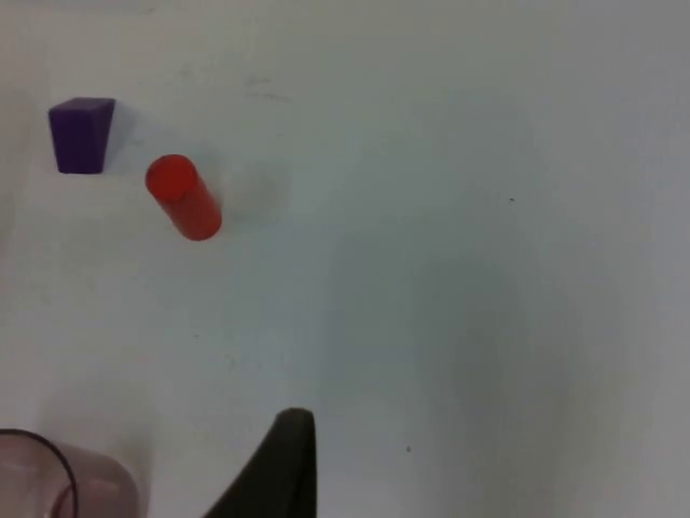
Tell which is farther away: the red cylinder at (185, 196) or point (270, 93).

point (270, 93)

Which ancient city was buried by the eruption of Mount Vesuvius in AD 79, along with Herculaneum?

Pompeii was buried by that eruption along with Herculaneum.

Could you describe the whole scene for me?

A pale, mostly empty surface holds a purple block and a red cylinder close together toward the upper left. A see-through, cup-like container with a dark rim is partly visible in the bottom left corner. A dark gripper finger pokes in from the bottom edge.

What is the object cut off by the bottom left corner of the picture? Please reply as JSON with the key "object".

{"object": "see-through cup-like container with a dark rim"}

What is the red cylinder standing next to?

A purple block

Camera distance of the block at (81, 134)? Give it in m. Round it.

0.43 metres

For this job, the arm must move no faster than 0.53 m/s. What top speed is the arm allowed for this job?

The arm may move at up to 0.53 m/s.

